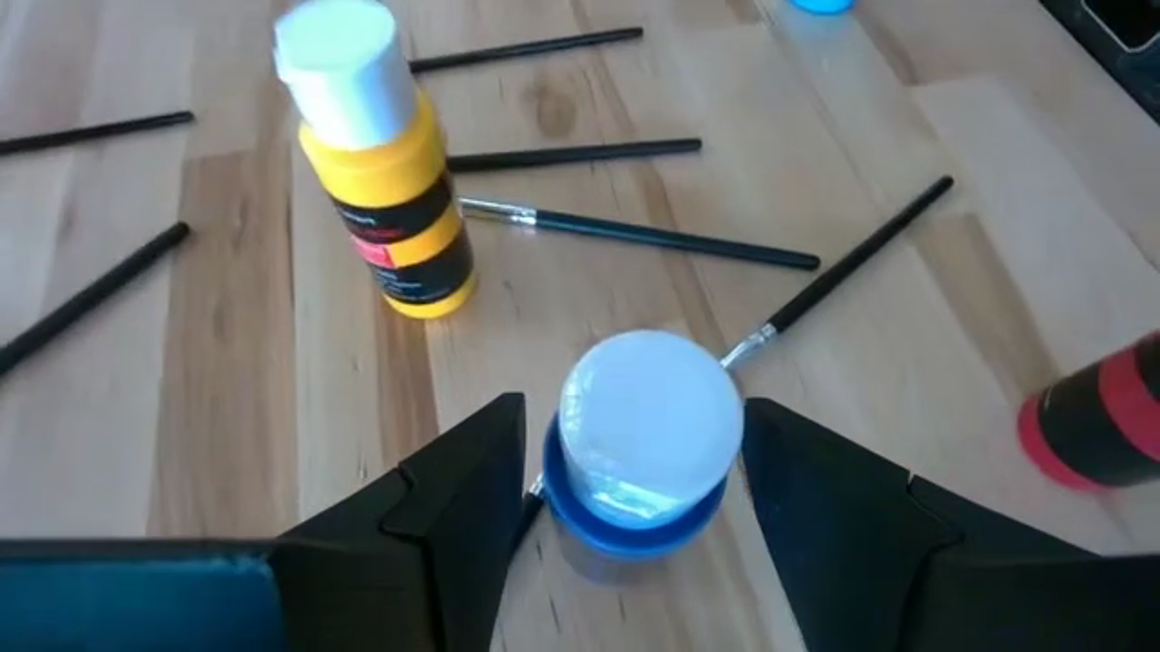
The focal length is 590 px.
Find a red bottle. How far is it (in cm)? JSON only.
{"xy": [1097, 417], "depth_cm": 15.6}
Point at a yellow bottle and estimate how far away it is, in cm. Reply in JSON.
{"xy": [392, 172], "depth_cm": 14.1}
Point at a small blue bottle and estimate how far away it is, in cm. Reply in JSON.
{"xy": [646, 451], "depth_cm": 8.3}
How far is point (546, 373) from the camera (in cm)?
19.4
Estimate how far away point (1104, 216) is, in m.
0.224
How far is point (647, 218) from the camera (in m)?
0.224
